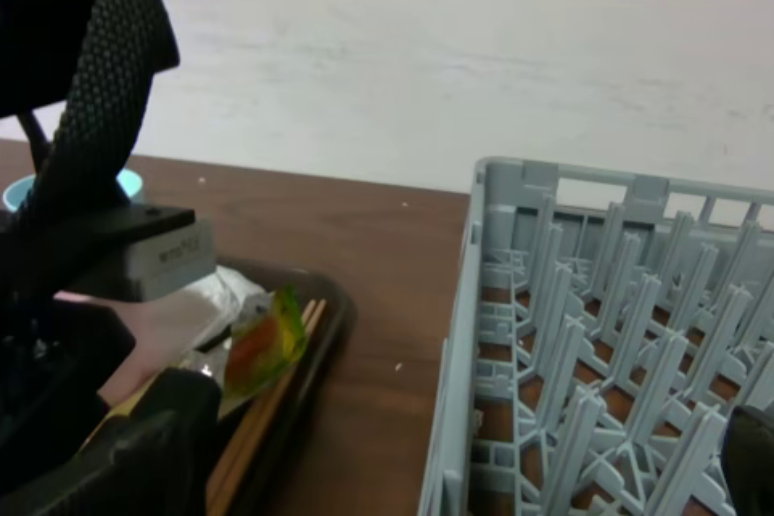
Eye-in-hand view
Should the TCP slide left or right to align with the yellow-green snack wrapper at [267, 339]? Answer: For the yellow-green snack wrapper at [267, 339], it's left.
tcp to the yellow-green snack wrapper at [267, 339] along the approach axis, how far Answer: Approximately 0.181 metres.
